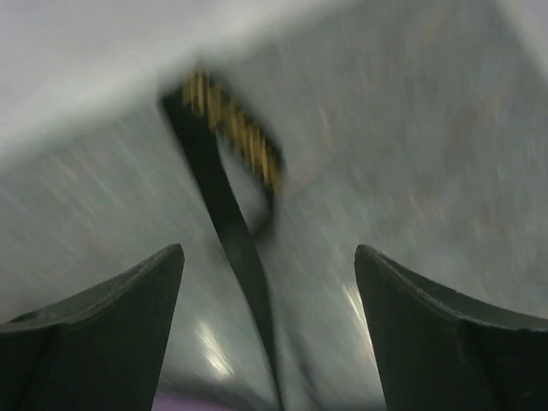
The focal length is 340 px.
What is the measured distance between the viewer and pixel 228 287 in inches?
13.12

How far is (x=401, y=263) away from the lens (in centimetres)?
32.0

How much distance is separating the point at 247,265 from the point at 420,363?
258 millimetres

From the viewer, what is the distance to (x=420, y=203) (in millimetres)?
325

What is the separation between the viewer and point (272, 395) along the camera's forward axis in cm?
31.6

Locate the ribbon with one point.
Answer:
(231,223)

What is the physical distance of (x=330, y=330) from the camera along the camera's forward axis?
0.318m

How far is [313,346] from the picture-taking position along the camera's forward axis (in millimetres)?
318

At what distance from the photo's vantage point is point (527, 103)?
0.328 m

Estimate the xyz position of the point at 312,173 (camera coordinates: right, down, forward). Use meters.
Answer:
(0.041, -0.033, 0.340)

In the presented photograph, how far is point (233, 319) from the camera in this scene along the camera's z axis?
0.329 metres

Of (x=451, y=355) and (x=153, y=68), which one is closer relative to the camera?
(x=451, y=355)

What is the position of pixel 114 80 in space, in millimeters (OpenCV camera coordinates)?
(-175, -139, 368)

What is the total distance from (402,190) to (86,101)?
35.5cm

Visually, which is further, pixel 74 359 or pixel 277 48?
pixel 277 48

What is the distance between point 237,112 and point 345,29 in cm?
14.7

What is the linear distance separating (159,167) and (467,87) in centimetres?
32.8
